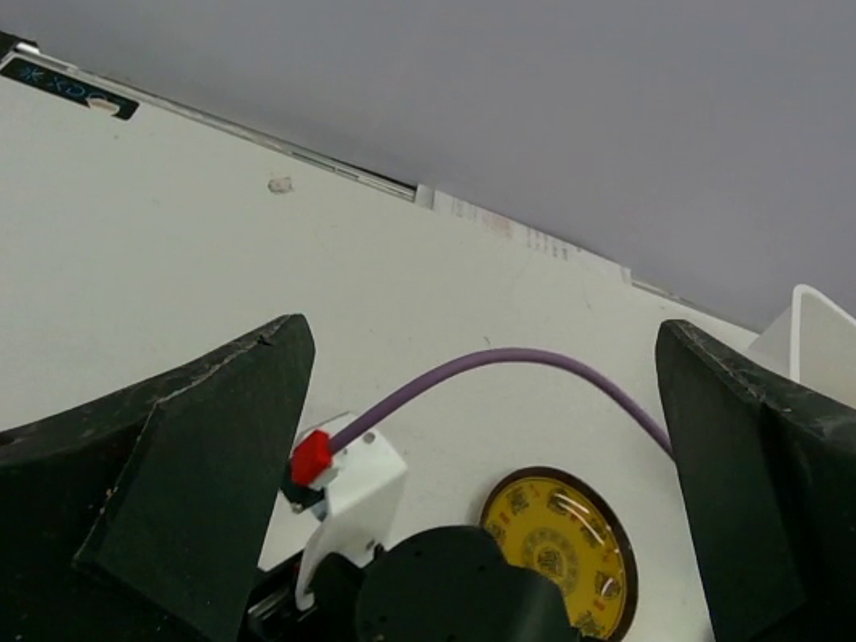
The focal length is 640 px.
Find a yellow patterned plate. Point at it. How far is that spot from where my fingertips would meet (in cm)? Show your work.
Where the fingertips would meet: at (480, 332), depth ≈ 14.9 cm
Yellow patterned plate: at (553, 528), depth ≈ 54.0 cm
Forward = object depth - fingertip depth = 54.0 - 14.9 = 39.1 cm
Right of the fingertips ≈ 4.8 cm
Down from the fingertips ≈ 21.2 cm
Distance = √(forward² + right² + down²) = √(39.1² + 4.8² + 21.2²) = 44.7 cm
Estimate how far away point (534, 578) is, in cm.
21.8
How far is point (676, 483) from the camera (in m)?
0.65
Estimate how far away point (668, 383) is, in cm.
13.8
